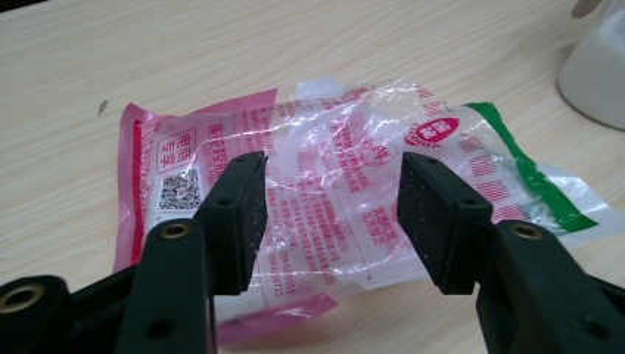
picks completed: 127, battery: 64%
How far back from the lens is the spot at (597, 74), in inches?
7.9

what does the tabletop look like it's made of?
it looks like pale wood or a wood-grain laminate.

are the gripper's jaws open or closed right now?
open

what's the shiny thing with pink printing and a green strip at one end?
a plastic packet

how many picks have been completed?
127 picks

